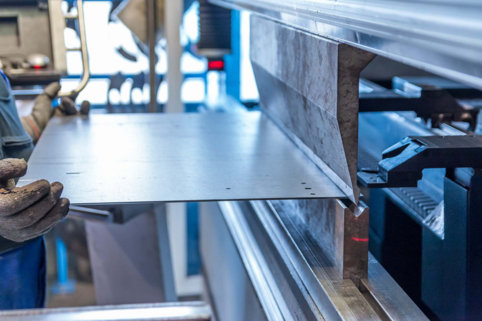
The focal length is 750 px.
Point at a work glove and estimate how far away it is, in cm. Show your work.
Position in the image: (47, 111)
Edge pixels: (23, 126), (75, 97)
Span in the image = sqrt((75 - 23)**2 + (126 - 97)**2) = 60 px
True span ~ 17.0 cm
Distance = focal length * true span / span in the image = 750 * 17.0 / 60 = 212.5 cm
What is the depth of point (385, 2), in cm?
124.0
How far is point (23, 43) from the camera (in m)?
2.817
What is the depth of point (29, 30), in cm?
280.2
